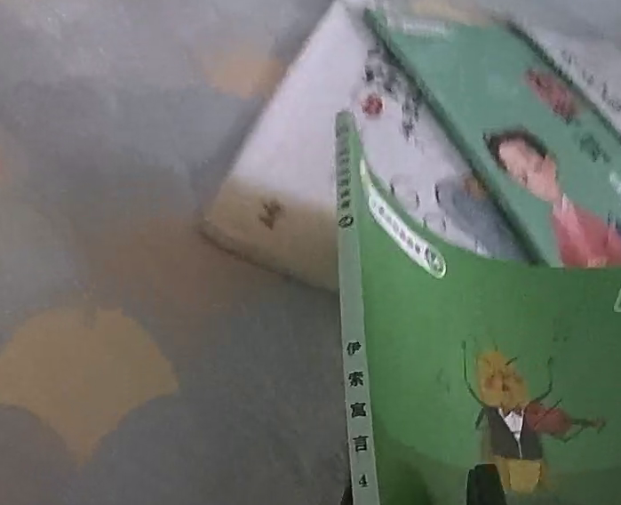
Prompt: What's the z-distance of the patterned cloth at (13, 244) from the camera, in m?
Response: 0.159 meters

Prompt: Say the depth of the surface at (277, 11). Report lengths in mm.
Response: 271 millimeters

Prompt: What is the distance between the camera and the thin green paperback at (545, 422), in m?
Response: 0.160 meters

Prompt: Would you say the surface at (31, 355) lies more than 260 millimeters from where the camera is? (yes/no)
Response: no

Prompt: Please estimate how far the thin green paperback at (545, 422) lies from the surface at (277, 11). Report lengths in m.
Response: 0.235 meters

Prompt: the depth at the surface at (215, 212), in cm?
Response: 18.6 centimeters

